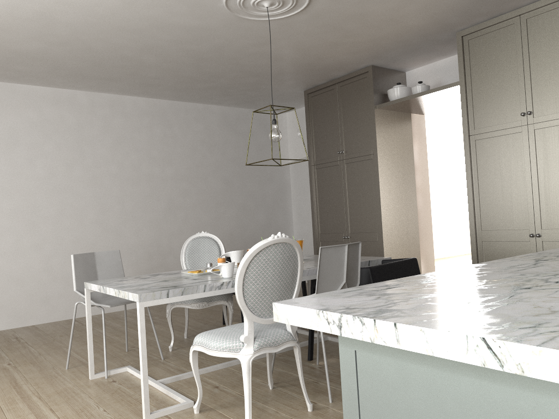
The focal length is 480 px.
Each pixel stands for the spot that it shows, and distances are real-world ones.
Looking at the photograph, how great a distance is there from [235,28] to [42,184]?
2587mm

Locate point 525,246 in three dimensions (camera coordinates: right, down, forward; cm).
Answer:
(190, 29, 372)

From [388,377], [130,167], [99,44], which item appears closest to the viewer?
[388,377]

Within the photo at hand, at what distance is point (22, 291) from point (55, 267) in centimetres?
37

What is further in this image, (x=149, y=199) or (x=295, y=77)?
(x=149, y=199)

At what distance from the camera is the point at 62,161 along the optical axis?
4.97m

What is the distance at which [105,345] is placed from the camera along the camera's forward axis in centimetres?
293

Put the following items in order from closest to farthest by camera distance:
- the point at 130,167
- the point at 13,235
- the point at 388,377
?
the point at 388,377, the point at 13,235, the point at 130,167

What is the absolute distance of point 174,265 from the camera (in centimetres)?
566

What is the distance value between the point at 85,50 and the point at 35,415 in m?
2.86

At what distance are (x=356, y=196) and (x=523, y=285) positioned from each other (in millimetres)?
4152

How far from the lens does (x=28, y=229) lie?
475 centimetres

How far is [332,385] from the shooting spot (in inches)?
99.8

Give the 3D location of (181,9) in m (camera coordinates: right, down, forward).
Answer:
(-0.67, -1.38, 3.33)

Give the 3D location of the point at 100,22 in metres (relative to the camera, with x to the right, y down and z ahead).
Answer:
(-1.28, -1.34, 3.46)

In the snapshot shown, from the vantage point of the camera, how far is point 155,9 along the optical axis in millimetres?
3316

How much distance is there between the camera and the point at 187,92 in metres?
5.44

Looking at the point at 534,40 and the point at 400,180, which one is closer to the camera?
the point at 534,40

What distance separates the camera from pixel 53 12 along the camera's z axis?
3.27 meters

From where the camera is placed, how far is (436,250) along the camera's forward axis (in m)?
8.76

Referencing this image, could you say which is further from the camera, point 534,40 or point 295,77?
point 295,77

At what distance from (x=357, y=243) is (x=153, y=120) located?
372cm

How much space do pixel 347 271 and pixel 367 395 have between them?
1673 millimetres
